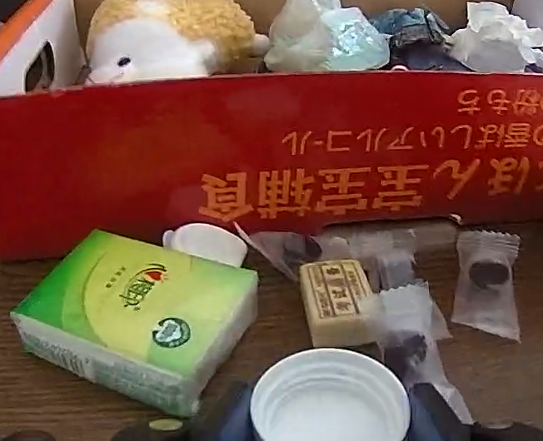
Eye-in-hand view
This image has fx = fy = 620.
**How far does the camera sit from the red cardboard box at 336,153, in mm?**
218 mm

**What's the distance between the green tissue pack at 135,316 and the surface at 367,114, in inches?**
4.0 in

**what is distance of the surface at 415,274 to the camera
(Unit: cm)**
21.2 cm

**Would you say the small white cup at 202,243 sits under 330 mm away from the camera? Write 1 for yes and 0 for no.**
1

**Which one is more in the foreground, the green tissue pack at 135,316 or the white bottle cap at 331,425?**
the white bottle cap

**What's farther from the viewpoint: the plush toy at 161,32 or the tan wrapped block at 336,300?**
the plush toy

